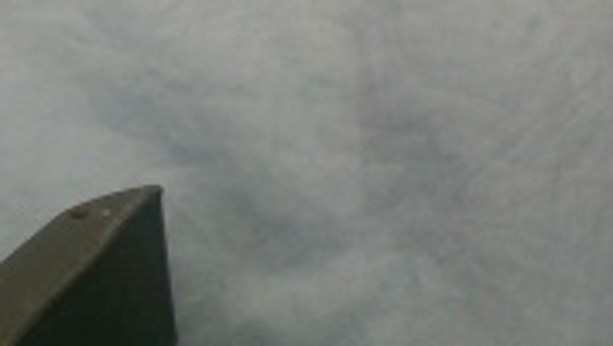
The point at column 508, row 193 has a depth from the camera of 96 millimeters.
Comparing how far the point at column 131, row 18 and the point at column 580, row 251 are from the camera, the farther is the point at column 131, row 18.
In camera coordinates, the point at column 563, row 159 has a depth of 102 millimeters.
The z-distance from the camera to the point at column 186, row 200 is 101 millimeters.
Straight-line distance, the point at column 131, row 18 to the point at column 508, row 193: 69 millimeters.
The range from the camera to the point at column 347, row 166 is 96 millimeters.
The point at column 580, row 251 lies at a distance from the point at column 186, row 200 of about 53 millimeters.
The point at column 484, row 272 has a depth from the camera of 85 millimeters.
